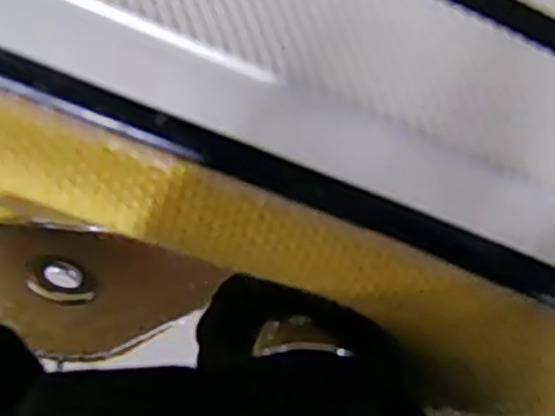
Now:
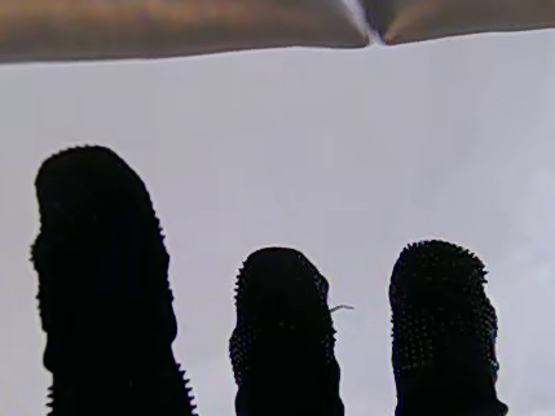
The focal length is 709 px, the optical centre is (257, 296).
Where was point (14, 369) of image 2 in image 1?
out of view
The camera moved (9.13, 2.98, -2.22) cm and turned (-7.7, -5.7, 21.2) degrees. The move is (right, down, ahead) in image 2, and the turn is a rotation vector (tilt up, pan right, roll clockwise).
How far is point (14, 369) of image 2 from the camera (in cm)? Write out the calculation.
Match in image 1: out of view, so can't triangulate
Estimated depth ≈ 38.5 cm
